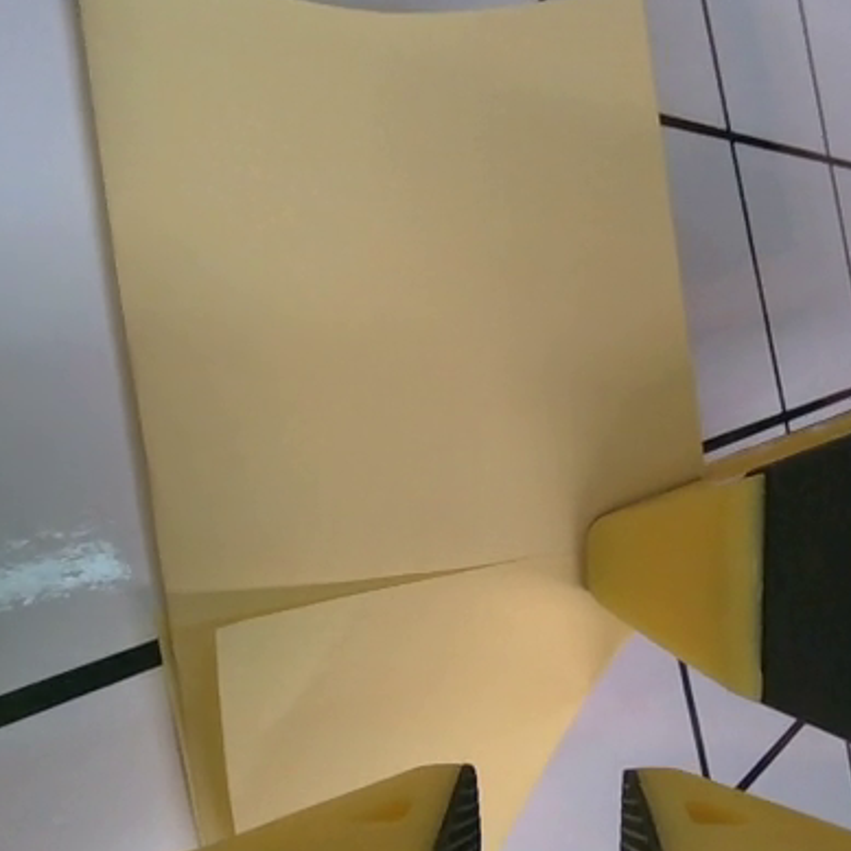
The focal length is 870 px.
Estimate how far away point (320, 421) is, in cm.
15.1
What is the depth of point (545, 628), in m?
0.176
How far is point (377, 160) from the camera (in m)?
0.161
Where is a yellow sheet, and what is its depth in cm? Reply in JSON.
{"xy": [394, 235], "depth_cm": 16.1}
